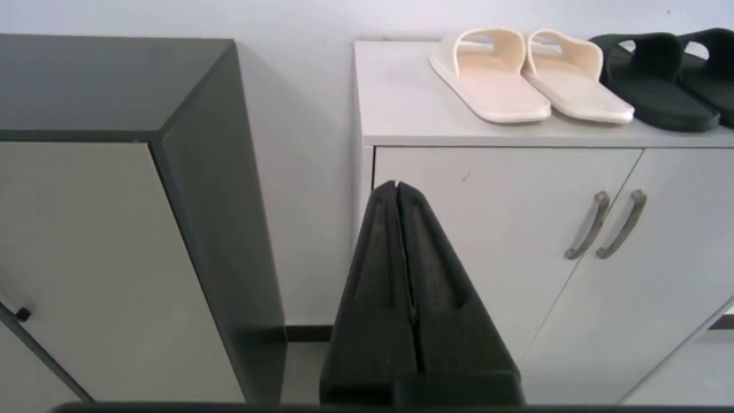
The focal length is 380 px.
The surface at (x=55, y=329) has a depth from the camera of 43.2 centimetres.
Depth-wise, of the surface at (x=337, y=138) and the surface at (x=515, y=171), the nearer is the surface at (x=515, y=171).
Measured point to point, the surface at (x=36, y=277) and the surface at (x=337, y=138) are 39.5 centimetres apart.
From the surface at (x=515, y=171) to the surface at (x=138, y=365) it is 53.4 centimetres.
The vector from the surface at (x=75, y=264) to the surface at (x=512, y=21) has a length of 57.4 centimetres.
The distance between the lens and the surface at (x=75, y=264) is 36.3 centimetres.
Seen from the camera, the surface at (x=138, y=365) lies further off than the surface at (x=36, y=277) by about 13.1 centimetres.
